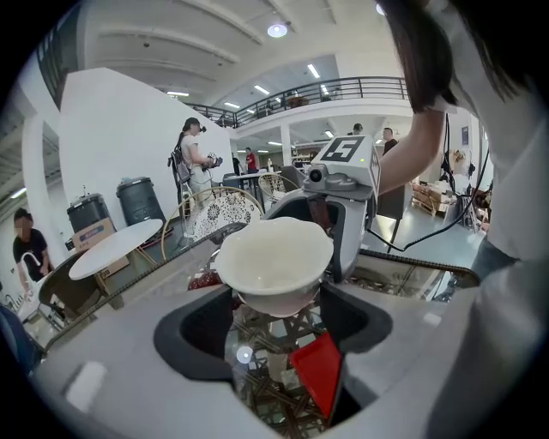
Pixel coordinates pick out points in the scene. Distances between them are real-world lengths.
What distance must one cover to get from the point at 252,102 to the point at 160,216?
5354 millimetres

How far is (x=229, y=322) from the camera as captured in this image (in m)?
0.07

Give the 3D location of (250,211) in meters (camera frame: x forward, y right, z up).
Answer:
(0.694, -0.133, 0.052)

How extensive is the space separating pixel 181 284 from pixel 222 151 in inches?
155.09

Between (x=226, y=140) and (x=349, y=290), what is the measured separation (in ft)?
14.01

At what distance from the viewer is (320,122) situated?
11.874 ft

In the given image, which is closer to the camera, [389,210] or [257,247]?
[257,247]

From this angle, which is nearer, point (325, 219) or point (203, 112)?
point (325, 219)

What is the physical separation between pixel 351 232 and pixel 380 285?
13.4 cm

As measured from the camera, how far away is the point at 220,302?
65 millimetres

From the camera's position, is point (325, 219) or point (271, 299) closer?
point (271, 299)

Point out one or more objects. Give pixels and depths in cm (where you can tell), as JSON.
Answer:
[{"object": "cup", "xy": [274, 261], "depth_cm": 10.8}, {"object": "tray", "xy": [319, 368]}]

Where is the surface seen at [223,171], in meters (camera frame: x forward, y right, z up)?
(3.423, -1.484, 1.434)

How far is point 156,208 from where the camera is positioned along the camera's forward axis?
1.61m

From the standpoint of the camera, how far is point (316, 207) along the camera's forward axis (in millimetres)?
183

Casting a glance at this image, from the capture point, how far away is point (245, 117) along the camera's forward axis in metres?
4.56

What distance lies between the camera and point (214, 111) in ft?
12.99

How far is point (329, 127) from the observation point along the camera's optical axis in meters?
4.01
